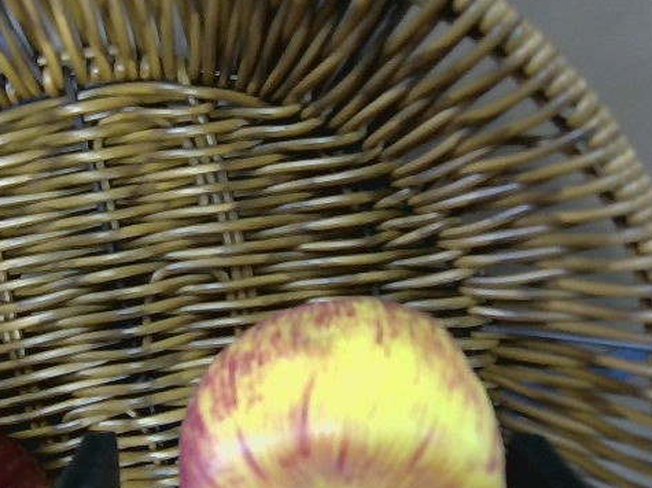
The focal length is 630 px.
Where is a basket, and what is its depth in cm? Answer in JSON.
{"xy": [107, 139], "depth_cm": 16.6}
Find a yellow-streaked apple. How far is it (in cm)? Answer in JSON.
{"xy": [342, 447], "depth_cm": 10.5}
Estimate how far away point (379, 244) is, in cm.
17.1
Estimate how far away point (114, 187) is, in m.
0.169
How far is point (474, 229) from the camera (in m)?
0.165
